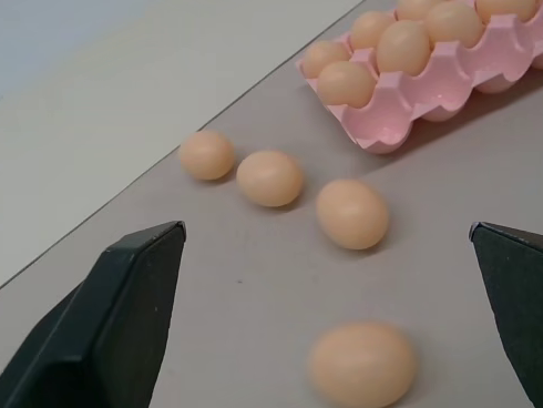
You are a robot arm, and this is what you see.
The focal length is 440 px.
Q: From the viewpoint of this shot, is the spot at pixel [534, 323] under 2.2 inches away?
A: No.
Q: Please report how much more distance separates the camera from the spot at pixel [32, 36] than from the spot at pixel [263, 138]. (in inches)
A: 10.2 inches.
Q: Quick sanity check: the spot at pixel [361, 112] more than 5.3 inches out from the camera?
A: Yes.
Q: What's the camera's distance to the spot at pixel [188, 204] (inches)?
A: 13.2 inches.
